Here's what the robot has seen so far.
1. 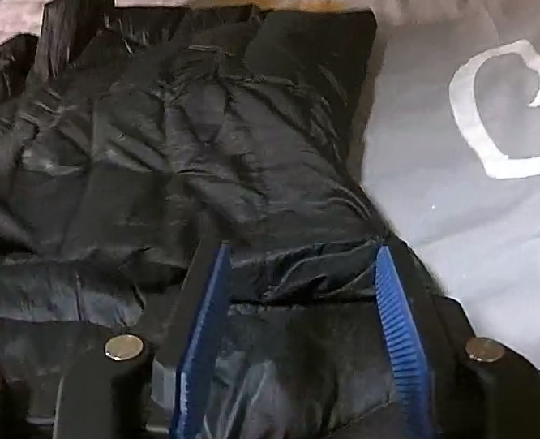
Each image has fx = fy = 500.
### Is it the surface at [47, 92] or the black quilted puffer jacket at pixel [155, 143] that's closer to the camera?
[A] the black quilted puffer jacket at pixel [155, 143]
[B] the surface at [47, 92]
[A]

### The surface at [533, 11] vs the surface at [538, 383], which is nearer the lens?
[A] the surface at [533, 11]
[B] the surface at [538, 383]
[B]

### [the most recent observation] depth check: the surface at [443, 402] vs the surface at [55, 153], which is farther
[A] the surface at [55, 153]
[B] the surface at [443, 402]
[A]

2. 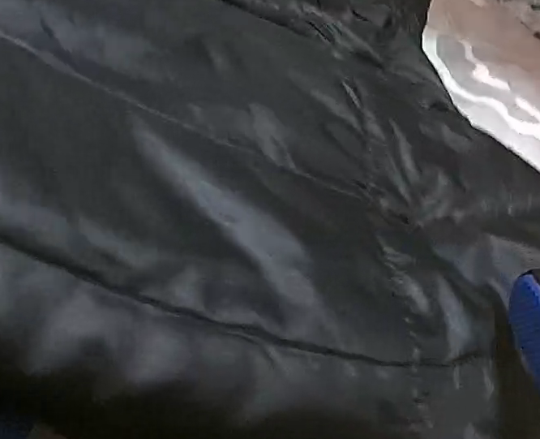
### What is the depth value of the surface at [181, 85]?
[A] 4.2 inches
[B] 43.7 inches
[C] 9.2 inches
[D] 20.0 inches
[A]

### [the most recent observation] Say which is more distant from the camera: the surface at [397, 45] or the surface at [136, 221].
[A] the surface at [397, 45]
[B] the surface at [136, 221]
[A]

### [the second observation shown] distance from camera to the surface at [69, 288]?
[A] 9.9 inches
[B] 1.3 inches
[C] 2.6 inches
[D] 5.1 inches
[C]

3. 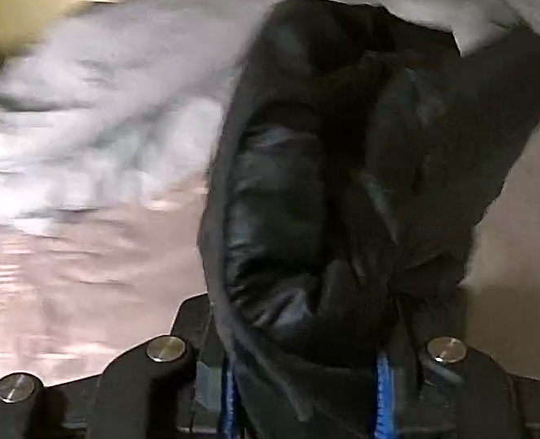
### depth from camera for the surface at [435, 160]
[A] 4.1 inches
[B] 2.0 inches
[A]

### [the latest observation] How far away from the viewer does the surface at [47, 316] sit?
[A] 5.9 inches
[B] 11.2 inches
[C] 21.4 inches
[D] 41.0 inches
[C]

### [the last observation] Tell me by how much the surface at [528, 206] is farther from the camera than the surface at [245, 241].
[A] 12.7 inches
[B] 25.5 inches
[A]

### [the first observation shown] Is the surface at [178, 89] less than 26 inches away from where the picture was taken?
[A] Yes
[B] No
[A]

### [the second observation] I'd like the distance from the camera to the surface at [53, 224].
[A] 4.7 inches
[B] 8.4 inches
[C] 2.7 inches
[C]

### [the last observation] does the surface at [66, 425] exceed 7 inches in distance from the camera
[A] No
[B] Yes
[A]

